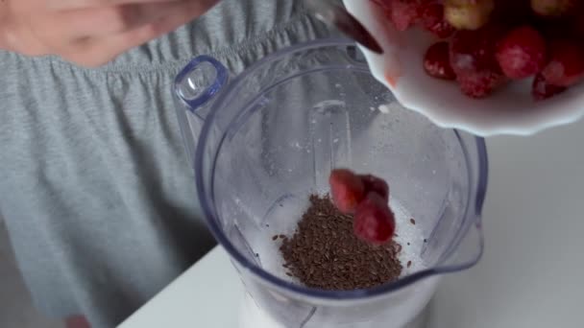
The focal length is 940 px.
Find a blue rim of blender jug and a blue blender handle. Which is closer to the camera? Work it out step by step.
Blue rim of blender jug: pixel (315, 292), depth ≈ 42.3 cm
Blue blender handle: pixel (197, 97), depth ≈ 48.0 cm
Compare the depths: 42.3 < 48.0
Answer: blue rim of blender jug
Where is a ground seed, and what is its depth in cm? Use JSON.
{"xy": [336, 252], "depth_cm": 52.3}
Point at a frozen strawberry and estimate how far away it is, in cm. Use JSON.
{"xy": [522, 53], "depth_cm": 42.0}
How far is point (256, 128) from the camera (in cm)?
53.2
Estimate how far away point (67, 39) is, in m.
0.511
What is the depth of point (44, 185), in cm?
66.5
